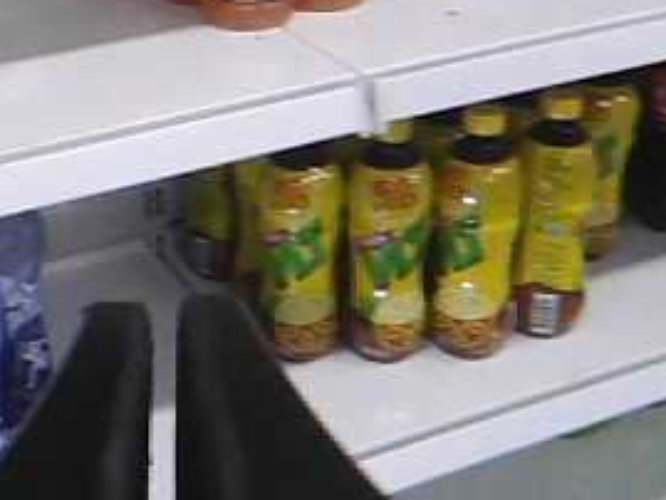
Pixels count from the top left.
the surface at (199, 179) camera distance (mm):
1052
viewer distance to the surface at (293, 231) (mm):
942
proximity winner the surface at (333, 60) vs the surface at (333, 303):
surface at (333, 60)
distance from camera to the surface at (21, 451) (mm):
89
